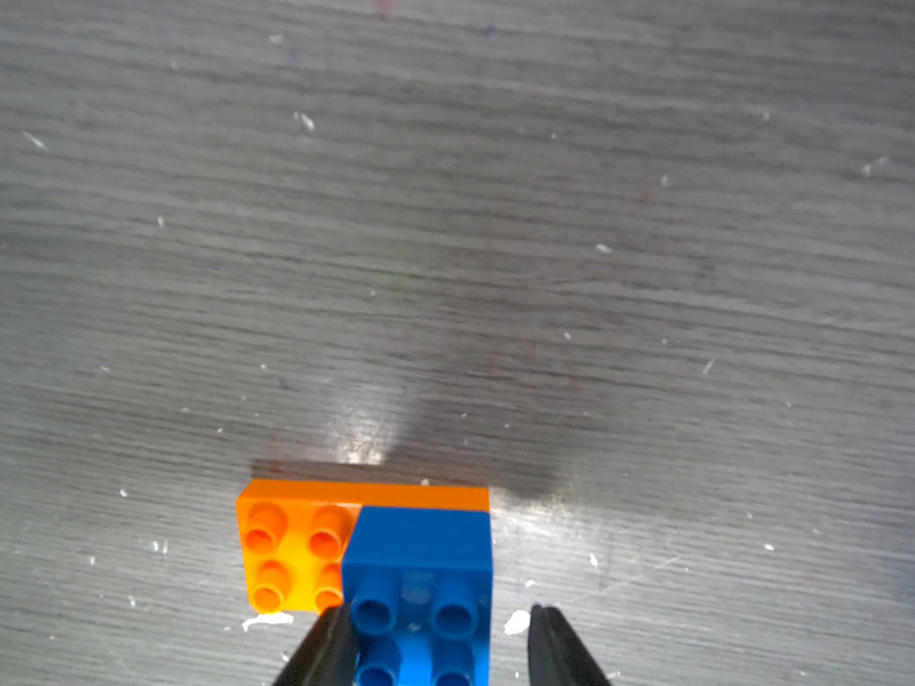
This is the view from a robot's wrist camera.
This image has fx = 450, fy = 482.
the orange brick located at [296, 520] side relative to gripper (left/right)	left
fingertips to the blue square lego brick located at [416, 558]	0.8 inches
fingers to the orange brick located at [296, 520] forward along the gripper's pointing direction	0.8 inches
